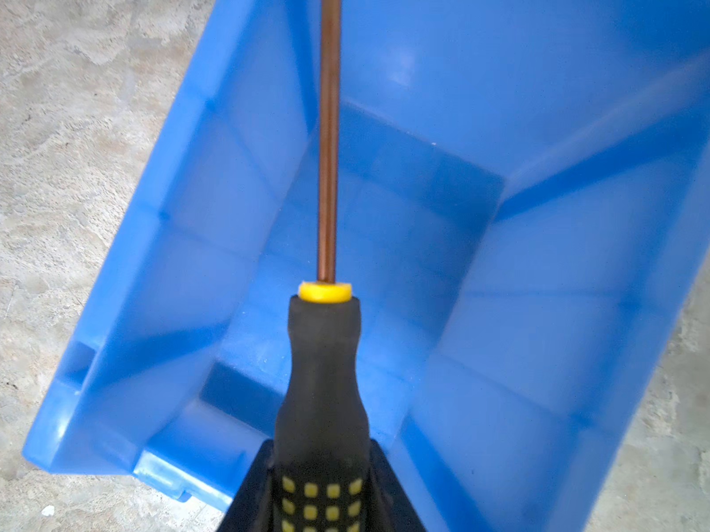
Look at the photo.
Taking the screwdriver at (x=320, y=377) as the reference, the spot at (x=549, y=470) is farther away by 2 cm.
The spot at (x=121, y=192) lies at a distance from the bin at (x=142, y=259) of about 15 cm.
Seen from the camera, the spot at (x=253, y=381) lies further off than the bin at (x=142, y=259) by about 10 cm.
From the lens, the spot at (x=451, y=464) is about 13 cm away.
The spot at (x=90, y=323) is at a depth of 9 cm.
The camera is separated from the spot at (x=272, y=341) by 19 cm.
